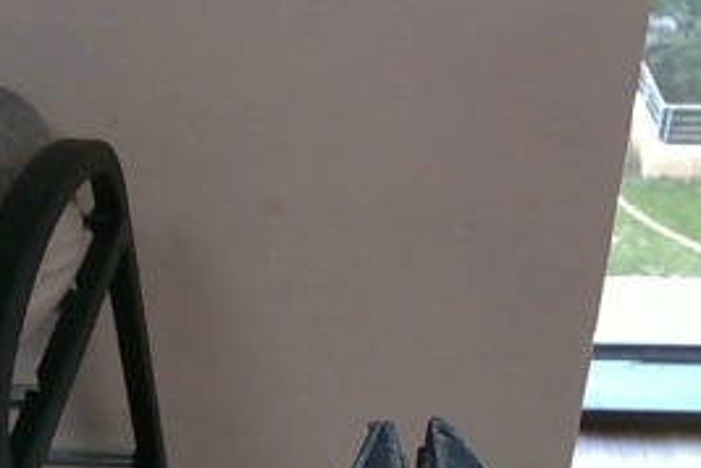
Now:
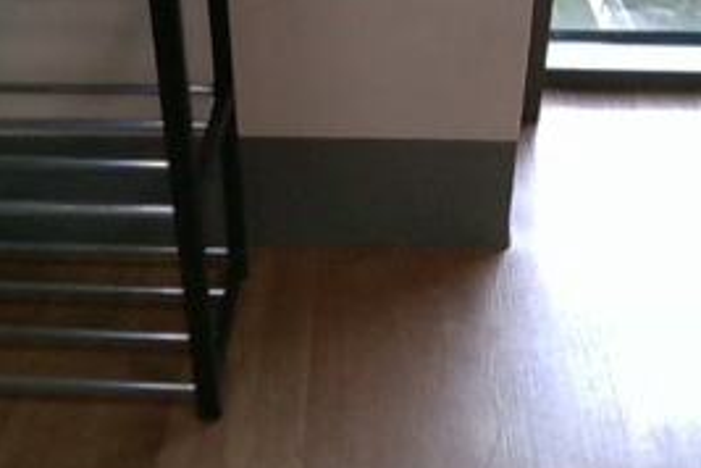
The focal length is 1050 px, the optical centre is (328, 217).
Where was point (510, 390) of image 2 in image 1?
hidden
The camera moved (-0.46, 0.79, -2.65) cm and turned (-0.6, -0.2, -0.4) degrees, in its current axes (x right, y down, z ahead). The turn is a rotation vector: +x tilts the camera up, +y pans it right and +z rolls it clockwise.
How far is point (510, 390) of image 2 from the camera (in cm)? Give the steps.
In image 1: hidden, so can't triangulate
Estimated depth ≈ 85.0 cm
